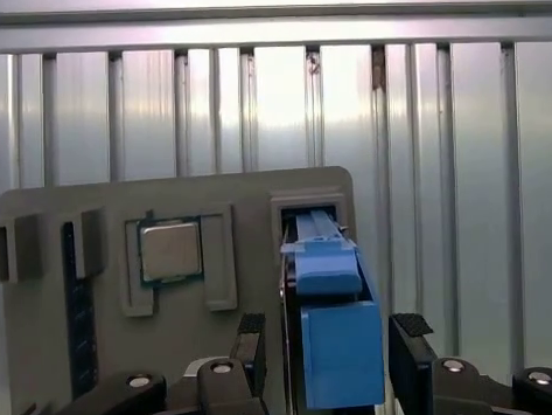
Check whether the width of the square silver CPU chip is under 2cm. no
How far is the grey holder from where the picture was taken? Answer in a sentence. The depth is 26.7cm.
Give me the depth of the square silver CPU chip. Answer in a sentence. It's roughly 25.9cm from the lens.
